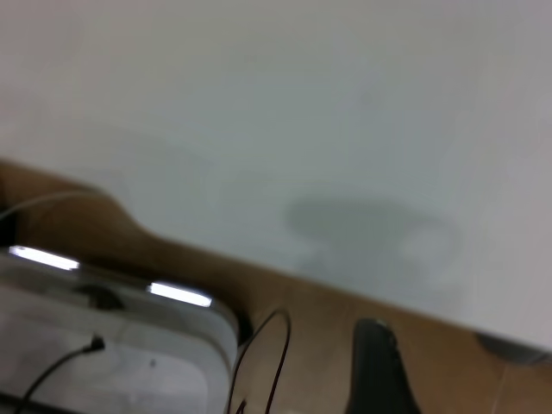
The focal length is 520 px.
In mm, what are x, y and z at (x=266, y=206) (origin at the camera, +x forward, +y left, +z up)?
(429, 4, 4)

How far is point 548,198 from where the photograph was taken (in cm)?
43.4

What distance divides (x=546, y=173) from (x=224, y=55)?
0.916ft

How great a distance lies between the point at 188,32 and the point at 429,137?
0.213 metres

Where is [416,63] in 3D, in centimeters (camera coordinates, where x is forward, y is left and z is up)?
(42.8, -11.7, 12.0)

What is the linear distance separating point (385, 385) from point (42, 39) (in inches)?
16.49

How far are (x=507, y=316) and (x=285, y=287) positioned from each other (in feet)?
0.614

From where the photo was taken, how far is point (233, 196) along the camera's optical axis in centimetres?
42.9

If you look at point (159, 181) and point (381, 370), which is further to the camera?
point (159, 181)

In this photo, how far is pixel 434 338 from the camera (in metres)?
0.492

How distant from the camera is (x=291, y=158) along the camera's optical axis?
0.429 metres

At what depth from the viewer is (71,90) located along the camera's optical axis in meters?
0.423

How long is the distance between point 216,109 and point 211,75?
0.089 ft

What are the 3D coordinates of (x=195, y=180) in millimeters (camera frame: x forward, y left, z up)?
(428, 62, 25)

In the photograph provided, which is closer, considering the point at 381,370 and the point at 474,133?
the point at 381,370

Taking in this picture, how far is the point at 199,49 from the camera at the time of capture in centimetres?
42.4

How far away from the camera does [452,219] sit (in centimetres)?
43.4

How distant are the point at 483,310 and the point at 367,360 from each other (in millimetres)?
375

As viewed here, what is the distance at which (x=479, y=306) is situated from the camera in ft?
1.440

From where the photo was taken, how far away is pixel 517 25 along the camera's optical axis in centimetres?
42.8
